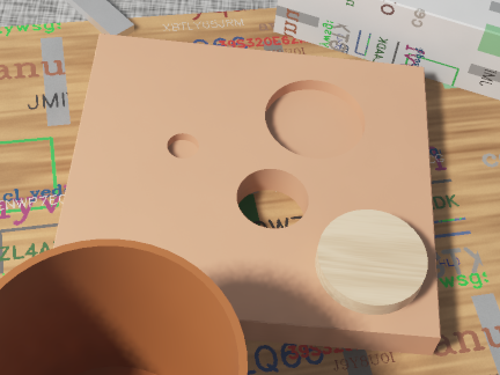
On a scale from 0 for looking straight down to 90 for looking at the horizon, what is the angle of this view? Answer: 35 degrees.
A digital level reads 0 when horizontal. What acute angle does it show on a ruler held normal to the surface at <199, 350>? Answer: 4 degrees.
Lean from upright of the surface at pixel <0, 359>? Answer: 4 degrees.
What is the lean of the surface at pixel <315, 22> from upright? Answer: 0 degrees.
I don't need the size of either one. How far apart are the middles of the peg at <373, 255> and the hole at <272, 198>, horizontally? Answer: 57 mm.
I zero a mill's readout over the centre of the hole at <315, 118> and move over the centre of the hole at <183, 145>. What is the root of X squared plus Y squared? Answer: 69 mm.
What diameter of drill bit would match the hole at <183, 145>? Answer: 15 mm.
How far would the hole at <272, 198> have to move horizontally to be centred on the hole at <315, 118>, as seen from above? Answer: 55 mm.
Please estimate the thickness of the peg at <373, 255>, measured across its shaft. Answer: 50 mm.
